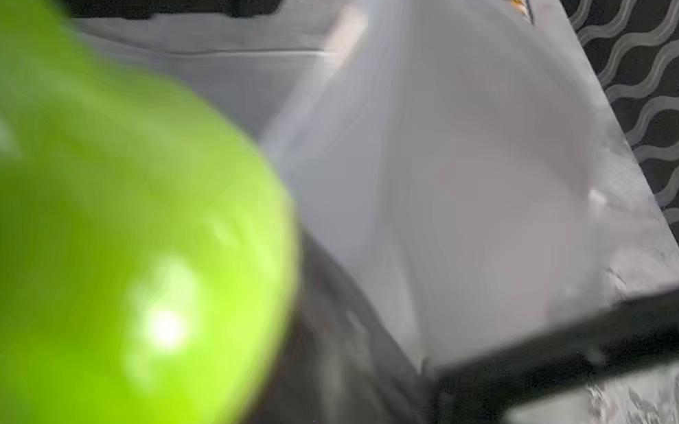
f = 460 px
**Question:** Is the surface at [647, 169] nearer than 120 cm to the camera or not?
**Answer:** yes

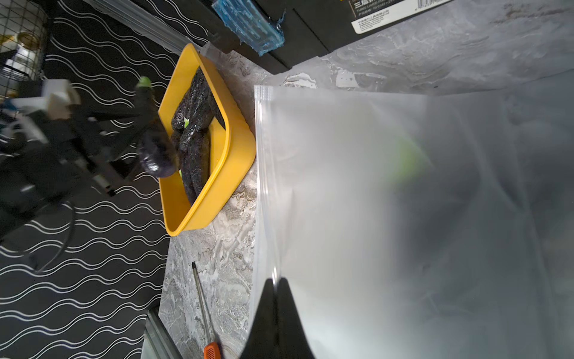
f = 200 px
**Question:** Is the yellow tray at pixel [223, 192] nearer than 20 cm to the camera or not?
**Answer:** no

